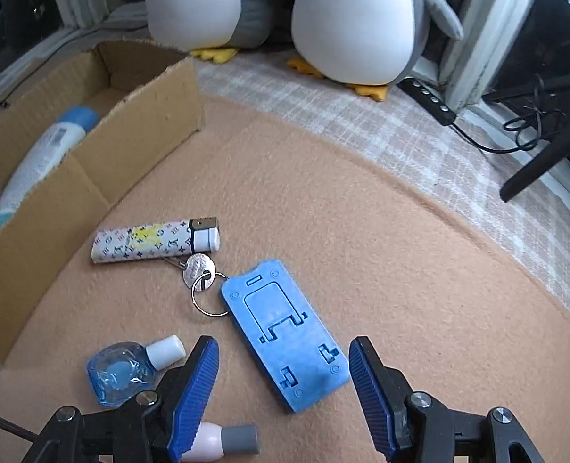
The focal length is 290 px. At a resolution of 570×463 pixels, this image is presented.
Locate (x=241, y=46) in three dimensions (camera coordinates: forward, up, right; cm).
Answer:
(27.5, 20.8, -4.6)

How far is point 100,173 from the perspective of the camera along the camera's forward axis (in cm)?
14.7

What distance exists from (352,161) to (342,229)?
0.058 metres

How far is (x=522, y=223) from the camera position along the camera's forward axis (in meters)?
0.196

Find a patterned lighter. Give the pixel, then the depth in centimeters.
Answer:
[154, 242], 15.4 centimeters

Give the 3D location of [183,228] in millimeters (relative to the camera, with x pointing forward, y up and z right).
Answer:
(160, 3, -58)

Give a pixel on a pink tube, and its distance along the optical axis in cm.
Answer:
[225,442], 10.3 cm

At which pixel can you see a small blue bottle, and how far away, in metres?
[126, 369], 0.120 metres

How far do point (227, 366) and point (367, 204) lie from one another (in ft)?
0.430

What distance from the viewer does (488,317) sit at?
0.152 meters

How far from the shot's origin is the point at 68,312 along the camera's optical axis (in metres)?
0.141

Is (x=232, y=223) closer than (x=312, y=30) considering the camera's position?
Yes

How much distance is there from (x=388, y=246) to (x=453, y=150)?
5.33 inches

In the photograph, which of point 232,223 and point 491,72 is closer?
point 232,223

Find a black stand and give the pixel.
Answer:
[565,143]

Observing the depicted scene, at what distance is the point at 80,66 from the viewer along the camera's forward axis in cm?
20.9

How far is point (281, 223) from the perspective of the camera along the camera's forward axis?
0.176 m

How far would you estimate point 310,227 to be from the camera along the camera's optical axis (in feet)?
0.578

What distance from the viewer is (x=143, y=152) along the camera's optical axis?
0.565 ft

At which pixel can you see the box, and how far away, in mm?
(46,223), 124 mm

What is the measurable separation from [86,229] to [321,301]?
0.155 metres

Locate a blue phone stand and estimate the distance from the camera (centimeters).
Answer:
(282, 331), 13.7 centimeters

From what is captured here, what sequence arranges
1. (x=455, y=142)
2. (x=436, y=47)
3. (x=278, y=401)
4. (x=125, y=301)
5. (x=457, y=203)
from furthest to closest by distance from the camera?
(x=436, y=47)
(x=455, y=142)
(x=457, y=203)
(x=125, y=301)
(x=278, y=401)
